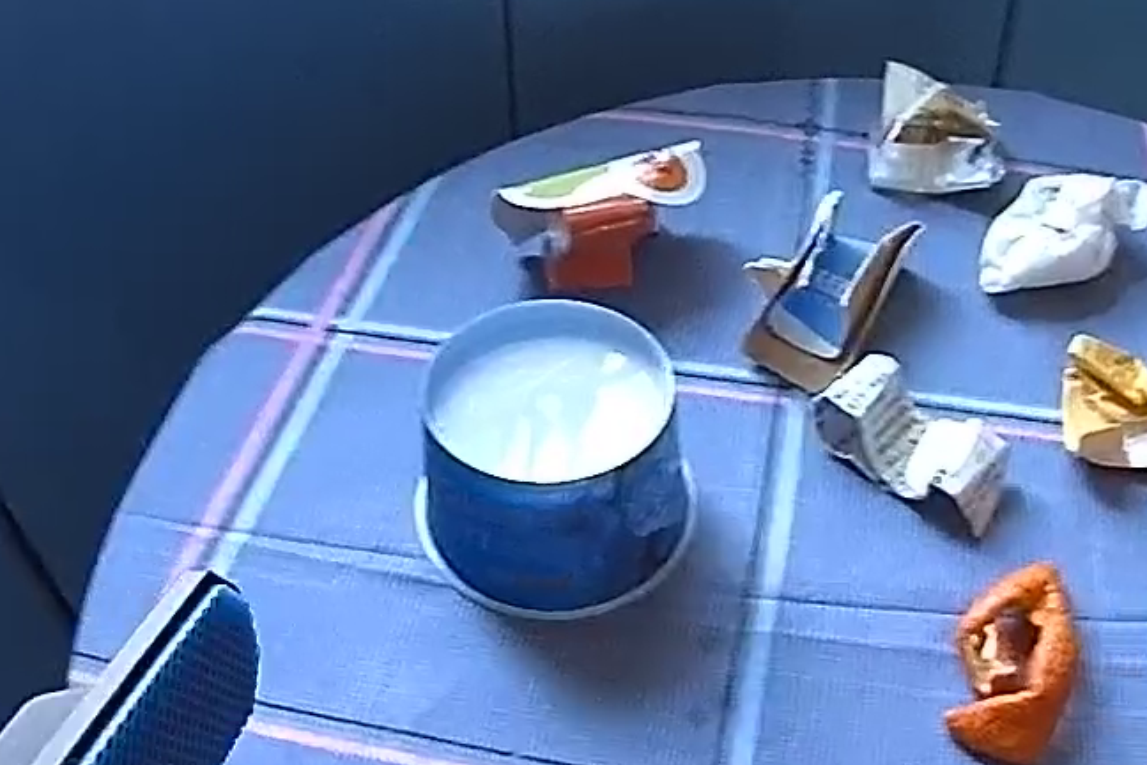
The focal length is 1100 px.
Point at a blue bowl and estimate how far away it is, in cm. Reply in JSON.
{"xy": [553, 503], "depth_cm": 27.5}
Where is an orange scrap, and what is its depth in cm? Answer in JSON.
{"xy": [1016, 638], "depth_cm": 28.4}
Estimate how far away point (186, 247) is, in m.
0.554
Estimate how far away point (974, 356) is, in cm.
38.8
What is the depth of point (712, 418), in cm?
35.9
